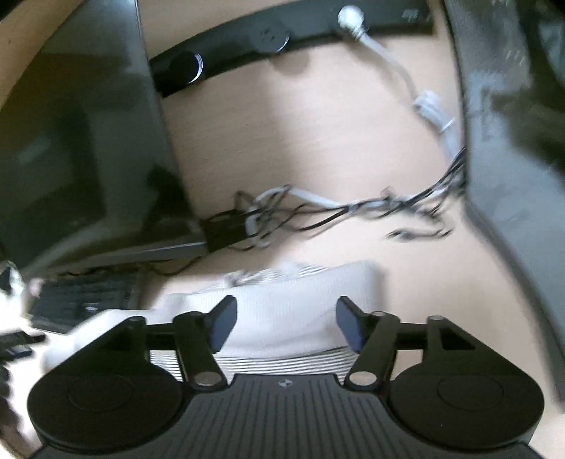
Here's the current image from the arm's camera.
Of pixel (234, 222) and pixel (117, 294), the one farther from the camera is pixel (234, 222).
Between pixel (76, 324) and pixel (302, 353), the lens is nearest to pixel (302, 353).
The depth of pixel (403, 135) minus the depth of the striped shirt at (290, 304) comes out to 4.1 inches.
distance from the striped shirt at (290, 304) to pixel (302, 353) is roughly 3.0 inches
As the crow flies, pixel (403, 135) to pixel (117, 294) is 20.7 inches.
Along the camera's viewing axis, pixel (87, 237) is 12.4 inches out.
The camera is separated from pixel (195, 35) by 13.1 inches.
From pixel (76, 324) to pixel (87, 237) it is 5.7 inches.
